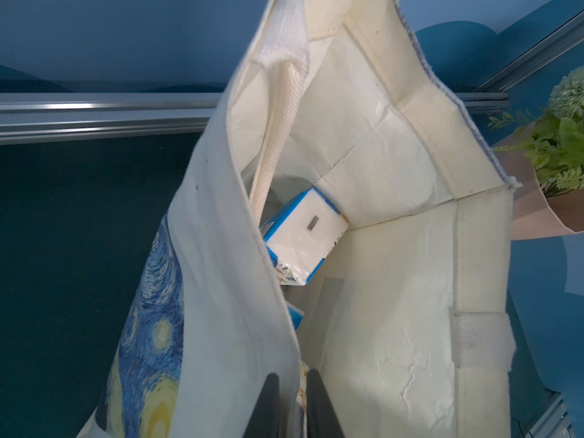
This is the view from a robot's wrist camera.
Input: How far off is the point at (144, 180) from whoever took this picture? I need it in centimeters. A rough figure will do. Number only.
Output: 32
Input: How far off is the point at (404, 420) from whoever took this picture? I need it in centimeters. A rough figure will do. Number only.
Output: 20
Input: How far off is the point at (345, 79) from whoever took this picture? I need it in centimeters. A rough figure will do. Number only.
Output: 16
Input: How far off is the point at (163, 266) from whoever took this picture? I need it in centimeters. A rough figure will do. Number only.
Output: 17
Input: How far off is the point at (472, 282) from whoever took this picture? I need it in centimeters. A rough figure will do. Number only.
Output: 19
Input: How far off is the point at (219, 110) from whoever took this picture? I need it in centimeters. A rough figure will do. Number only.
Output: 10
